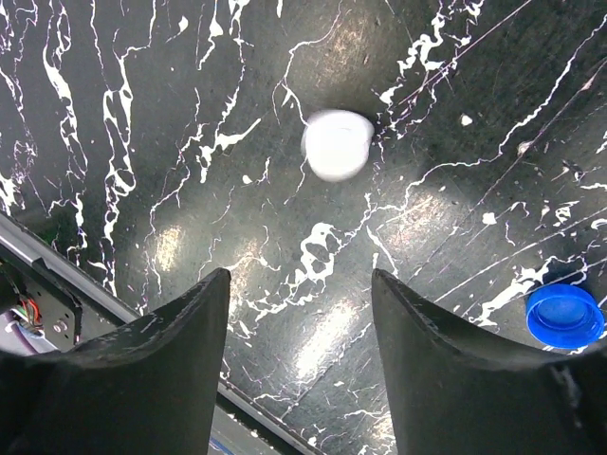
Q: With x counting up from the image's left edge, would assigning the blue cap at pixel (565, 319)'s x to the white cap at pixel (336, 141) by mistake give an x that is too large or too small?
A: too large
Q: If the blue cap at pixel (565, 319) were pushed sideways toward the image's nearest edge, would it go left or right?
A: right
